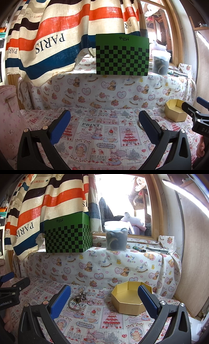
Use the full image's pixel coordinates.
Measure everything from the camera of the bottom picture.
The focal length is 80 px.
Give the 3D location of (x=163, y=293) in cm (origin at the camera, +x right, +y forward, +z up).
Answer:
(28.8, 28.8, -15.3)

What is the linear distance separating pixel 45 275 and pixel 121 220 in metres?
0.529

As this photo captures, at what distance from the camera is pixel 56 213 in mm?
308

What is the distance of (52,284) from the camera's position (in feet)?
0.951

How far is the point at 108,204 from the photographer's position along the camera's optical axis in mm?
607

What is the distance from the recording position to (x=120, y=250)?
277 mm

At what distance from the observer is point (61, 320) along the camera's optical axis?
0.142 m

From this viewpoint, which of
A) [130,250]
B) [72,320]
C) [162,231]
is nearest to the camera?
[72,320]

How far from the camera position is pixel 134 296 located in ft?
0.782

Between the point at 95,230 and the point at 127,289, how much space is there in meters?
0.251

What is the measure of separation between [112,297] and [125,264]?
0.119m

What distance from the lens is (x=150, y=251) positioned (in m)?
0.269

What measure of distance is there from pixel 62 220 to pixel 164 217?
0.477m

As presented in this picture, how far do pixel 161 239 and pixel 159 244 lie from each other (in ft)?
0.102

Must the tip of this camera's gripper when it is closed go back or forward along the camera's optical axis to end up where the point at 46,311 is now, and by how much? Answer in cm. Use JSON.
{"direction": "back", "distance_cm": 8.2}

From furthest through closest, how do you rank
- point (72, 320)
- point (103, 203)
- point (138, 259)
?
1. point (103, 203)
2. point (138, 259)
3. point (72, 320)

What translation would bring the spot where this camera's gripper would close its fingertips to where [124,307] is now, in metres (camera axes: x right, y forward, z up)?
(0.048, 0.039, -0.073)

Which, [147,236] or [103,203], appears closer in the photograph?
[147,236]

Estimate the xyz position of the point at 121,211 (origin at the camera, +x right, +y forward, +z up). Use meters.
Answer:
(0.152, 0.594, 0.451)

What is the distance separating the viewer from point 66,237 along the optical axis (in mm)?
237

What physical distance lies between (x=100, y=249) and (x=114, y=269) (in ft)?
0.277

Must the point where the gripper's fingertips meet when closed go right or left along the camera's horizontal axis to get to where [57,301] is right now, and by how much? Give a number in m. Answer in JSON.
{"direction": "left", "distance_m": 0.050}

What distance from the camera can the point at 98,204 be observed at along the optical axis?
264 millimetres

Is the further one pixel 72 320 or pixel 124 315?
pixel 124 315

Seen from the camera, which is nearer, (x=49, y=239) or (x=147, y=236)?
(x=49, y=239)

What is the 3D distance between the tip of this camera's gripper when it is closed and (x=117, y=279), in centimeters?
16.9

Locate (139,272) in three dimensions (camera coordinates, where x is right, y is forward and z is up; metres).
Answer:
(0.127, 0.268, -0.036)
